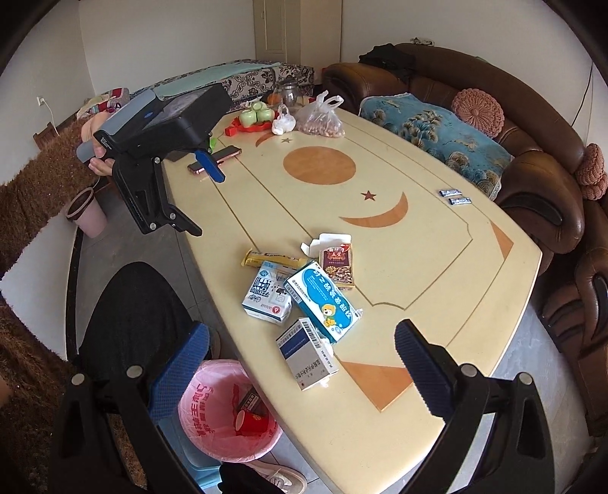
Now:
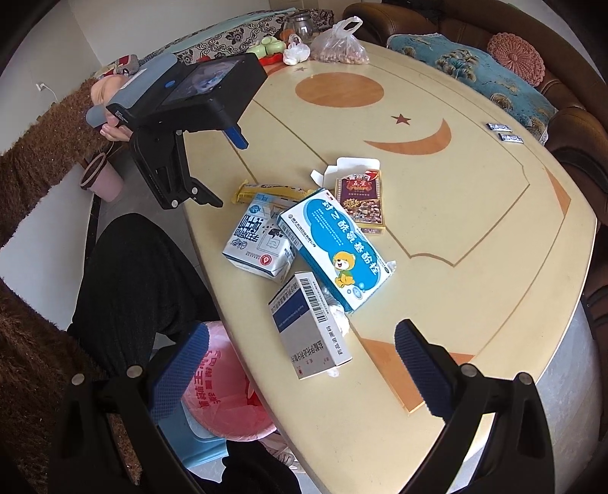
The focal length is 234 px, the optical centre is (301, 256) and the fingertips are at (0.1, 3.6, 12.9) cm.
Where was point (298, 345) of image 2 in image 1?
[301, 365]
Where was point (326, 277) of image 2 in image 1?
[318, 320]
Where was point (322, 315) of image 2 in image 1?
[318, 344]
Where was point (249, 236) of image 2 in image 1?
[262, 293]
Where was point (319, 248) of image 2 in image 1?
[312, 302]
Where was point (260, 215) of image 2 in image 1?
[268, 278]
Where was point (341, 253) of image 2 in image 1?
[326, 305]
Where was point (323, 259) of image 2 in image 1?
[316, 309]
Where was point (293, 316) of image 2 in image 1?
[297, 346]
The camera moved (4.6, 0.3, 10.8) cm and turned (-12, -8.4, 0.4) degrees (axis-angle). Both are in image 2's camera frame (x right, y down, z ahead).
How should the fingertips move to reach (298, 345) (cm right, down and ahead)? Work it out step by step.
Same point in image 1: (301, 365)
Lens distortion: small
Corrected for the turn = (301, 365) rotated by (12, 8.4, -0.4) degrees = (335, 311)
Disparity in x = 335 - 298 = 37 px
Pixels from centre = 335 - 301 = 34 px
Depth = (focal length × move right - pixels from centre × move ahead) / disparity = (234 × 4.6 - 34 × 10.8) / 37 = (1076.4 - 367.2) / 37 = 709.2 / 37 = 19.2 cm
Right of the camera ≈ -0.2 cm
Down from the camera ≈ 7.7 cm
Offset = (right, down, depth) - fingertips = (-0.2, 7.7, 19.2) - (0.1, 3.6, 12.9) = (-0.3, 4.1, 6.3) cm
Between the fingers? no
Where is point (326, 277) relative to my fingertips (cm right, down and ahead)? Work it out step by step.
Same point in image 1: (318, 320)
Lens distortion: small
Corrected for the turn = (318, 320) rotated by (12, 8.4, -0.4) degrees = (352, 270)
Disparity in x = 352 - 326 = 26 px
Pixels from centre = 352 - 301 = 51 px
Depth = (focal length × move right - pixels from centre × move ahead) / disparity = (234 × 4.6 - 51 × 10.8) / 26 = (1076.4 - 550.8) / 26 = 525.6 / 26 = 20.2 cm
Right of the camera = (x - centre x) × depth / focal length = (326 - 301) × 20.2 / 234 = 2.2 cm
Down from the camera = (y - centre y) × depth / focal length = (277 - 256) × 20.2 / 234 = 1.8 cm
Offset = (right, down, depth) - fingertips = (2.2, 1.8, 20.2) - (0.1, 3.6, 12.9) = (2.1, -1.8, 7.3) cm
Between the fingers? no
